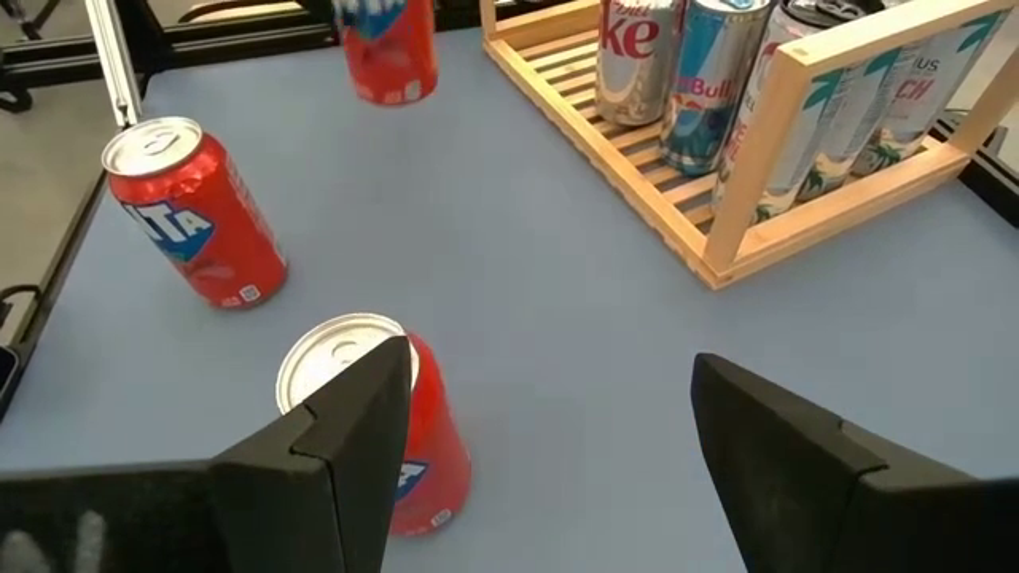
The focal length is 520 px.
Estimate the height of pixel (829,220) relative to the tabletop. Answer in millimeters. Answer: approximately 22 millimeters
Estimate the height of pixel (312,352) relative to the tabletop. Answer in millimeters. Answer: approximately 118 millimeters
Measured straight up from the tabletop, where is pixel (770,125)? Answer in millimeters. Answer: approximately 130 millimeters
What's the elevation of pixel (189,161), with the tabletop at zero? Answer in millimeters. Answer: approximately 117 millimeters
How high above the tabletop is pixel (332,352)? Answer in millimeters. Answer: approximately 119 millimeters
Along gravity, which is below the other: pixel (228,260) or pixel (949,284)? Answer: pixel (949,284)
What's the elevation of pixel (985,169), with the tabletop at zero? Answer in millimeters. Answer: approximately 18 millimeters
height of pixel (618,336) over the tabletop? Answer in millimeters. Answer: approximately 0 millimeters
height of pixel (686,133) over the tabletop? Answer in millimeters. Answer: approximately 42 millimeters
